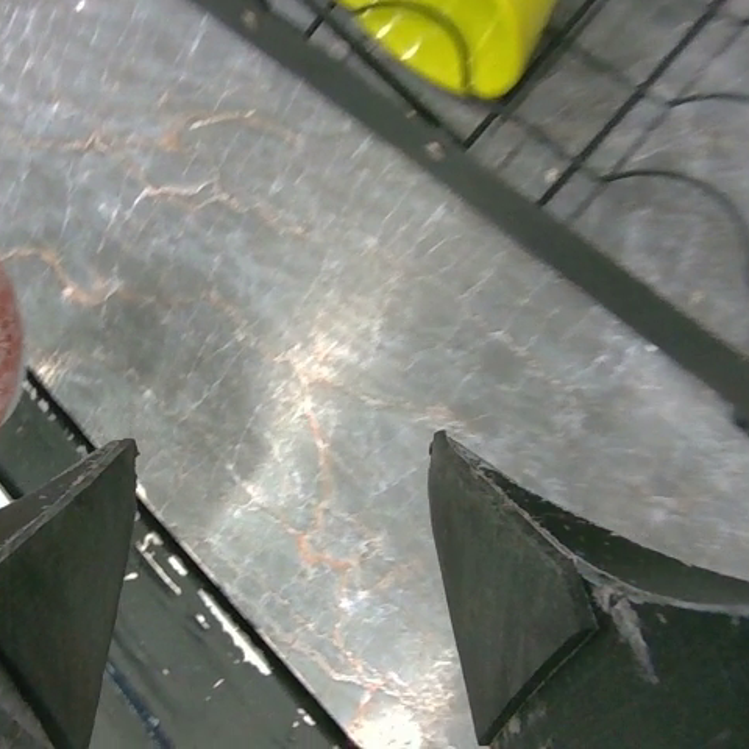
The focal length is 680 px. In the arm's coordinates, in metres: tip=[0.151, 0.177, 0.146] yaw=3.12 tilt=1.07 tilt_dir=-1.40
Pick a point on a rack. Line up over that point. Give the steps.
Rack: pixel (707, 159)
Going straight down, the gripper lands at: (395, 466)
Offset right in the picture: about 0.123 m
Offset up in the picture: about 0.115 m
Picture right, in the arm's axes = (cos(yaw), sin(yaw)) = (cos(3.12), sin(3.12)) = (-1.000, 0.022)
Picture up, in the arm's axes = (-sin(yaw), cos(yaw)) = (-0.022, -1.000)
Move = offset right * picture right + offset up * picture up = 0.123 * (-1.000, 0.022) + 0.115 * (-0.022, -1.000) = (-0.126, -0.112) m
Target = tip + move = (0.151, 0.177) + (-0.126, -0.112) = (0.025, 0.065) m
Distance to move = sqrt((-0.126)^2 + (-0.112)^2) = 0.169 m
Lined up already (within 0.02 m)? 0.169 >= 0.02, so no
